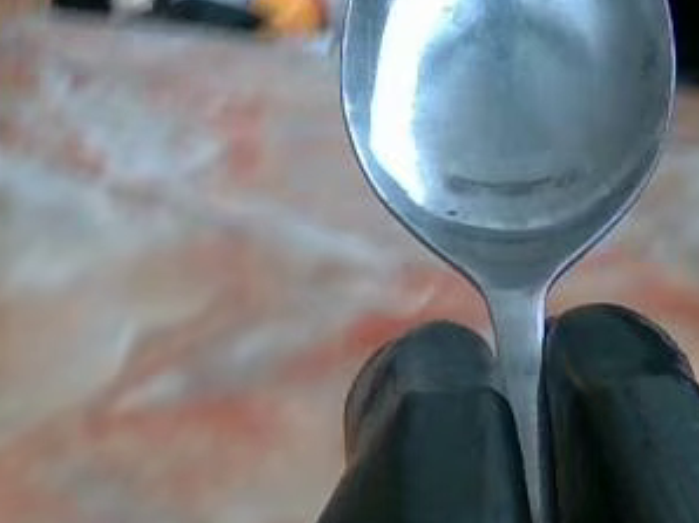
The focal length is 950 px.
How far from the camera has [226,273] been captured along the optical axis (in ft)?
1.424

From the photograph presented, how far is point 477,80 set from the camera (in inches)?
4.71

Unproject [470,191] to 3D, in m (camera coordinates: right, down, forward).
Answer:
(0.015, -0.008, 0.118)

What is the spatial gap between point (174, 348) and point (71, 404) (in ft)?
0.169

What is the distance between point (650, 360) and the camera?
85mm

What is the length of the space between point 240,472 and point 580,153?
0.715 ft

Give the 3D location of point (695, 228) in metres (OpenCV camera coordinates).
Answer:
(0.196, -0.018, 0.533)

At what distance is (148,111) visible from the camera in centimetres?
62.8

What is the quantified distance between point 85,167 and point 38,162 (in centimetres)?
2.6

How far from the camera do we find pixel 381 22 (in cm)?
12.3

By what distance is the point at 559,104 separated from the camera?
11.8cm

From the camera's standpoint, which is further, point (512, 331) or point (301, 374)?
point (301, 374)

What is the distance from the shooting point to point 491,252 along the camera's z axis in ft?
0.381

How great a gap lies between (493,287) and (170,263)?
0.336 meters

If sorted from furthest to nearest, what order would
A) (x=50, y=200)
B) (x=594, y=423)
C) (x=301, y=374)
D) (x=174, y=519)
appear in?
1. (x=50, y=200)
2. (x=301, y=374)
3. (x=174, y=519)
4. (x=594, y=423)

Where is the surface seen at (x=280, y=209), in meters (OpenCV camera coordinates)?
(-0.035, -0.026, 0.503)

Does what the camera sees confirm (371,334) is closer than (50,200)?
Yes

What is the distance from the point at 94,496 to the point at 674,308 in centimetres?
28.0

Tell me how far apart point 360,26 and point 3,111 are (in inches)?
20.63

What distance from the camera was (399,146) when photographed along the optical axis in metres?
0.122

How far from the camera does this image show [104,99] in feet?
2.117

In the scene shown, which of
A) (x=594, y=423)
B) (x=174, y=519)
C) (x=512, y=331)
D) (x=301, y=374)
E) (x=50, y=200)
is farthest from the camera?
(x=50, y=200)
